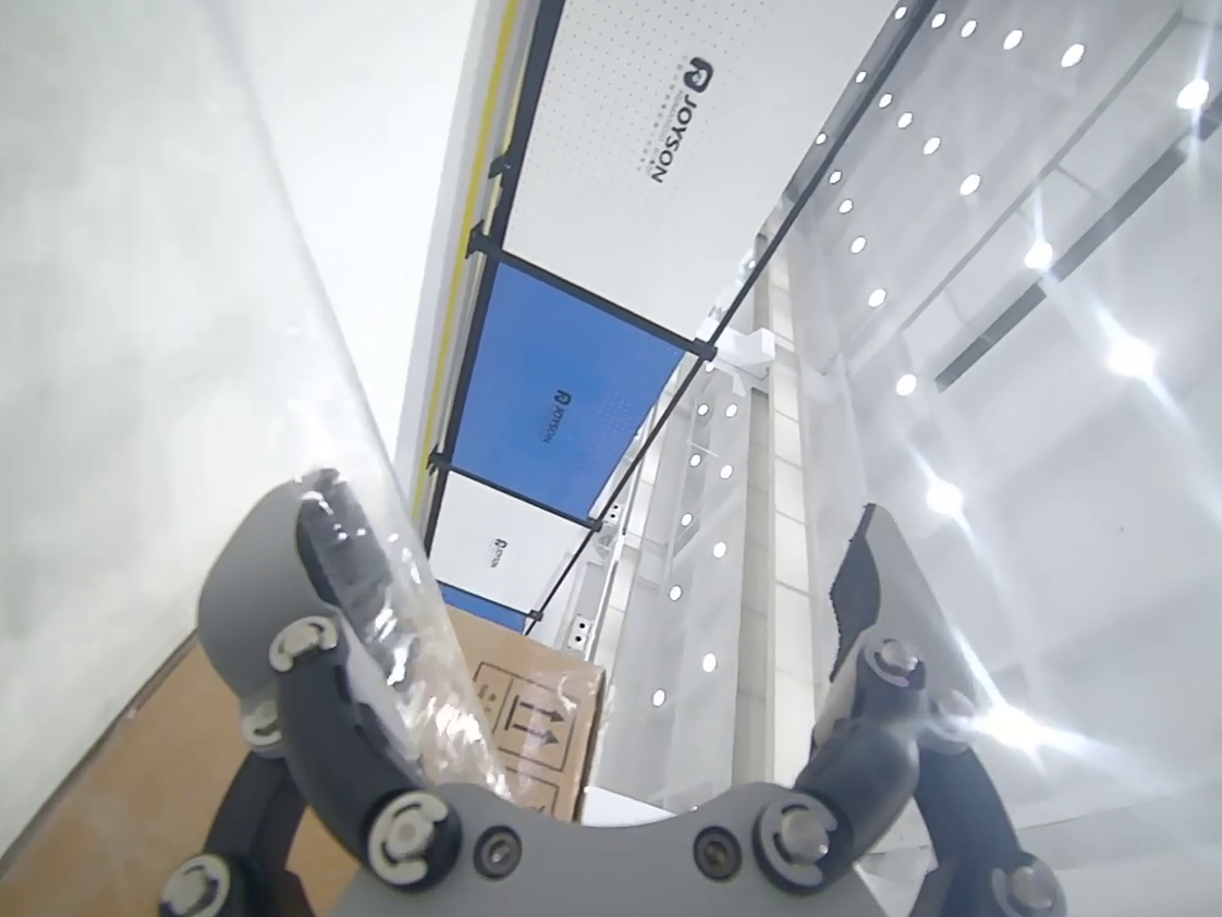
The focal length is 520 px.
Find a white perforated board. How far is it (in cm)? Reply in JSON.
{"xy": [779, 1], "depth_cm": 146.6}
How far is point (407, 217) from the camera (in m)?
1.607
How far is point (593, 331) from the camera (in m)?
2.390
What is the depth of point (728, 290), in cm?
213.9
